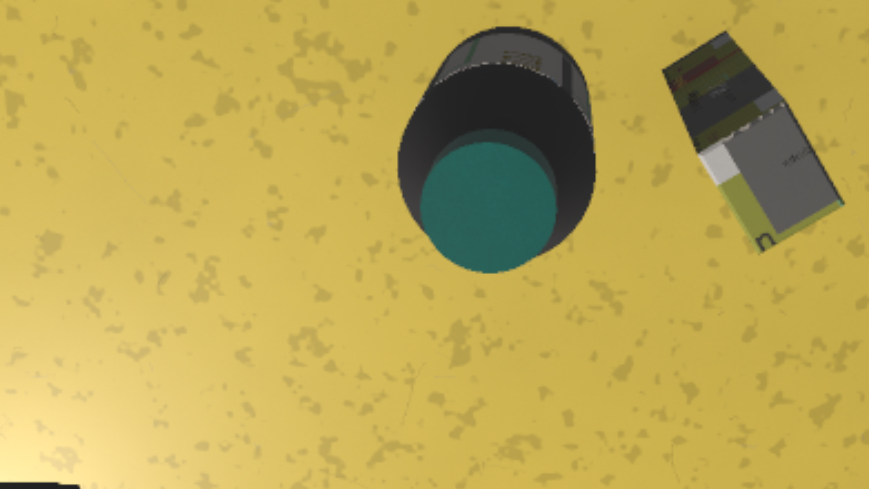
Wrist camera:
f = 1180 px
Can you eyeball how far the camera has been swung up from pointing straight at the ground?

19°.

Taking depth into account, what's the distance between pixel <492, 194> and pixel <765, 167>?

6.0 cm.

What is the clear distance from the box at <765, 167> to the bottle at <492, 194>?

2.3 cm.

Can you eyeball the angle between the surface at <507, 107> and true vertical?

28°.

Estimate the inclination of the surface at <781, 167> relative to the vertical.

90°.

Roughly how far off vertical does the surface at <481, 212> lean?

90°.

